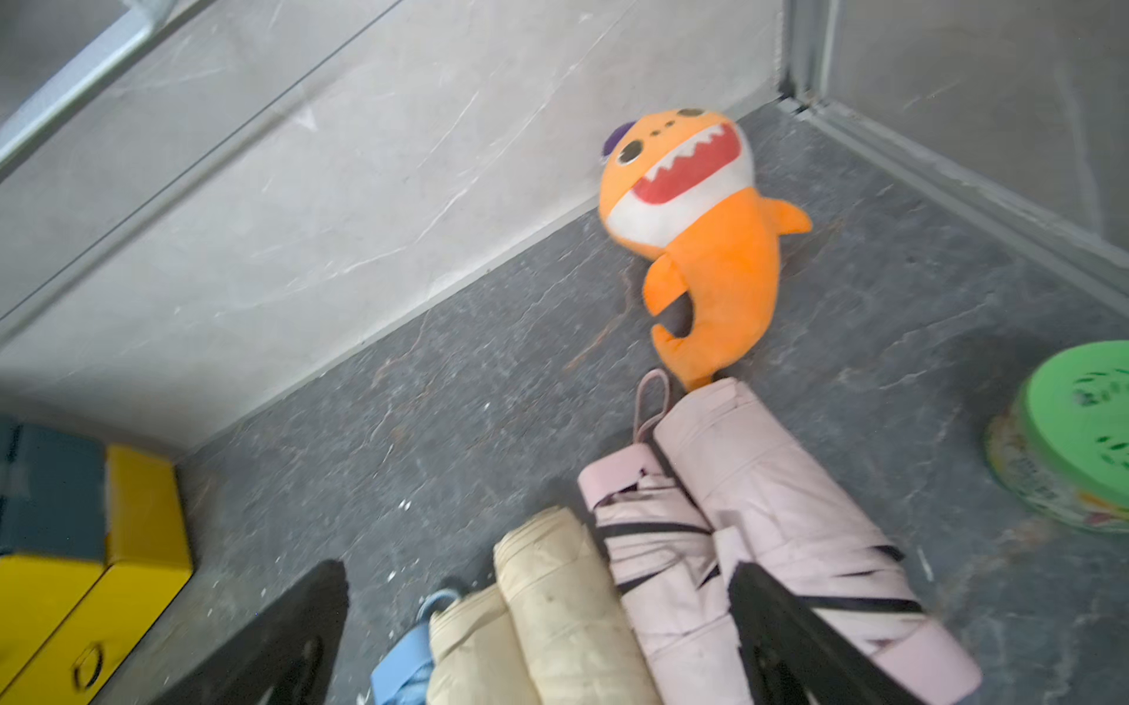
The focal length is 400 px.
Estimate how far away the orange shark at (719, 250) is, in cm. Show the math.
Actual size ≈ 18.8 cm
Edge pixels: (661, 112), (757, 341)
Apparent size = √((757 - 661)² + (341 - 112)²) = 248 px
Depth = focal length · actual size / apparent size = 400 · 18.8 / 248 = 30.3 cm
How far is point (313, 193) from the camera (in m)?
0.378
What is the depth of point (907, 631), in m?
0.175
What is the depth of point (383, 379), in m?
0.454
